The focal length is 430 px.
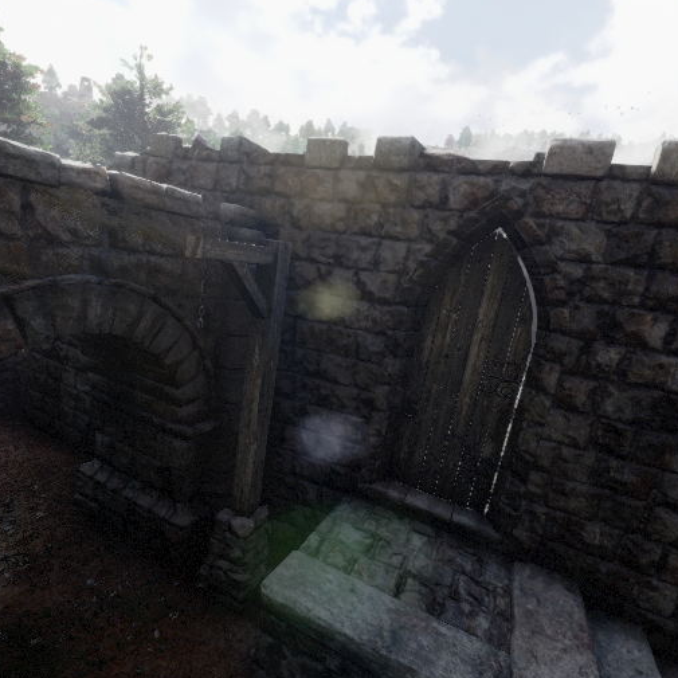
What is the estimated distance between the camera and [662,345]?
4.59 metres

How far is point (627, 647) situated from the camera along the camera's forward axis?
4504mm

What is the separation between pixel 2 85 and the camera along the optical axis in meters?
13.4

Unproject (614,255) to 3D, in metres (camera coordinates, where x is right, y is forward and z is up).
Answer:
(2.92, 4.68, 0.87)

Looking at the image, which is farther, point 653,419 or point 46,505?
point 46,505

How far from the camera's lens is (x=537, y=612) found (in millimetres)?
4464

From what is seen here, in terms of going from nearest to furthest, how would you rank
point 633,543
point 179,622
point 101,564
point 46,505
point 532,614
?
point 532,614 < point 633,543 < point 179,622 < point 101,564 < point 46,505

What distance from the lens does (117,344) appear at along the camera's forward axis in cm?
554

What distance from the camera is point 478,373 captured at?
5.67m

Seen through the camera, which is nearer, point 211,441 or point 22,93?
point 211,441

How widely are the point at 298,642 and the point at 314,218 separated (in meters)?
5.05

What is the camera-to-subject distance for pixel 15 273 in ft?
12.0

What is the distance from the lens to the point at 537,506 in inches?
207

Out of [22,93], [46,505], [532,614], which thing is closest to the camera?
[532,614]

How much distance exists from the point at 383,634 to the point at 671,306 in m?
4.36

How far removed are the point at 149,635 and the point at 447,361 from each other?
5.02 m

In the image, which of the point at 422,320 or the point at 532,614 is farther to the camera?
the point at 422,320

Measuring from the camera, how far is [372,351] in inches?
234

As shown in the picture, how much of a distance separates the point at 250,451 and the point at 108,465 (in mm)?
2990

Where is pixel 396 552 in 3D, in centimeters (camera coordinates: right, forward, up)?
(71, 518, -263)

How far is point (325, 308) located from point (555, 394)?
312 cm

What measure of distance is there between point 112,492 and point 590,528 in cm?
666

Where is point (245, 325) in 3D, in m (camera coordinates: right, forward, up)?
(-1.35, 6.12, 0.18)
